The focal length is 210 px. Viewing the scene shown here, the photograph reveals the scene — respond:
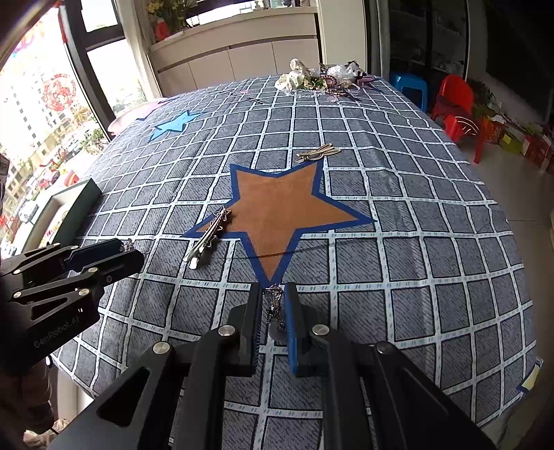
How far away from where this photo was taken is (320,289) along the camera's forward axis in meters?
0.139

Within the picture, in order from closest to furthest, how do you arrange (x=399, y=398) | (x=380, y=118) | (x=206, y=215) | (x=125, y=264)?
(x=399, y=398) < (x=125, y=264) < (x=206, y=215) < (x=380, y=118)

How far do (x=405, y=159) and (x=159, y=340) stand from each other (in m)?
0.308

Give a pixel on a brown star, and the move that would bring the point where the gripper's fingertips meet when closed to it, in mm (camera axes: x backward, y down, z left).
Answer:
[277,211], offset (-54, -58, -4)

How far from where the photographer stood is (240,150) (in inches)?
9.89

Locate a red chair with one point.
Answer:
[455,104]

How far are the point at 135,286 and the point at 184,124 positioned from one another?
319 millimetres

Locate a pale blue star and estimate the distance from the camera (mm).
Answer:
(175, 125), 365 mm

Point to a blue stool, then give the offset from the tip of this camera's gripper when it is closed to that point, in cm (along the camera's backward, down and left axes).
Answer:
[410, 87], offset (-79.5, -103.3, -92.4)

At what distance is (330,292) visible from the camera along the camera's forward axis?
0.136 m

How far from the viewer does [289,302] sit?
9.7 centimetres

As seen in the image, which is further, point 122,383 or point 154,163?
point 154,163

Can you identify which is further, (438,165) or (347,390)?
(438,165)

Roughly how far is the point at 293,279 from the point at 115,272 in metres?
0.126

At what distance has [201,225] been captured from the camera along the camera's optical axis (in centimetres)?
18.9

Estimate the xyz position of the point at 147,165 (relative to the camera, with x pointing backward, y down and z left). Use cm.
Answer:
(-28.3, -11.2, 19.6)

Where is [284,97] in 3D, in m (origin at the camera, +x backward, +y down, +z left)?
(-0.354, -0.274, -0.027)

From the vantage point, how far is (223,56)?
0.993 m

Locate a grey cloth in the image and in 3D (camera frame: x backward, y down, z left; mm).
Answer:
[415,215], at (-159, -19, -129)

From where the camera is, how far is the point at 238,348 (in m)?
0.071

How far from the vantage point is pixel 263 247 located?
0.540 feet

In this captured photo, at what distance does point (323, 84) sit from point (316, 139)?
228mm
